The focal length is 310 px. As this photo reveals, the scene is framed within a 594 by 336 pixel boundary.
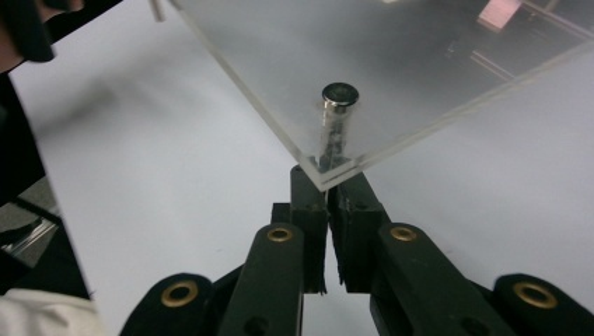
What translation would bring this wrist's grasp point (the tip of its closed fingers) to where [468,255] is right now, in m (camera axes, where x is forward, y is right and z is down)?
(0.014, 0.063, 0.030)

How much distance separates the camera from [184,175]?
20.1 cm

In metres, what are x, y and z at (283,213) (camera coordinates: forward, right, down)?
(0.086, -0.004, 0.013)

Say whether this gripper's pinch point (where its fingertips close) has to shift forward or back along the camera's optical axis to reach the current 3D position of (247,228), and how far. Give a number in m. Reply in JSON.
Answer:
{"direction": "forward", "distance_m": 0.051}

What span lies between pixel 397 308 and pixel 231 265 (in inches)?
4.16

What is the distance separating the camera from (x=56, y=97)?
0.33 m

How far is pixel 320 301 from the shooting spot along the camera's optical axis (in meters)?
0.13

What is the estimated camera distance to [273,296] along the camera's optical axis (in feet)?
0.17

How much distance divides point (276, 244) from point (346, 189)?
2.7 cm

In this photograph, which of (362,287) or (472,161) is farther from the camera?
(472,161)

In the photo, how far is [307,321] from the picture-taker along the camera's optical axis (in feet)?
0.42

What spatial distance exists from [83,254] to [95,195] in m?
0.04

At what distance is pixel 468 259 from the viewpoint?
0.12 m

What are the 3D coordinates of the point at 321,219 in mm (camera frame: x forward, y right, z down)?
(76, 6, 13)

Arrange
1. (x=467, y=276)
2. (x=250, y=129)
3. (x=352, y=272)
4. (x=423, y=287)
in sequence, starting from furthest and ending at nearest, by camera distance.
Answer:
(x=250, y=129)
(x=467, y=276)
(x=352, y=272)
(x=423, y=287)

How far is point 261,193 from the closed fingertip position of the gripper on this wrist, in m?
0.07

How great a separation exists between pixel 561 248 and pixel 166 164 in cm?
21.9

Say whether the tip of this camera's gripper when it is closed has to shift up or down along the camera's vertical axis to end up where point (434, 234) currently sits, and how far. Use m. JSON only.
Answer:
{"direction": "down", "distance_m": 0.023}

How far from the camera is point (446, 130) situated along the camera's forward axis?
0.17m

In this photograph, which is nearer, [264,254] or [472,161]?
[264,254]

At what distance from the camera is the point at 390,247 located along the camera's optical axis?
65mm

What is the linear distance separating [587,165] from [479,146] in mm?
42

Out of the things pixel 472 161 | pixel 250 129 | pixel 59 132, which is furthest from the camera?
pixel 59 132

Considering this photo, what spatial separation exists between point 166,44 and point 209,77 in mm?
107

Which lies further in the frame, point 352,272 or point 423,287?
point 352,272

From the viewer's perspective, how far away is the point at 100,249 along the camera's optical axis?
0.607 ft

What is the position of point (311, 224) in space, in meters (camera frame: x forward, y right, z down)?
(0.077, 0.004, 0.014)
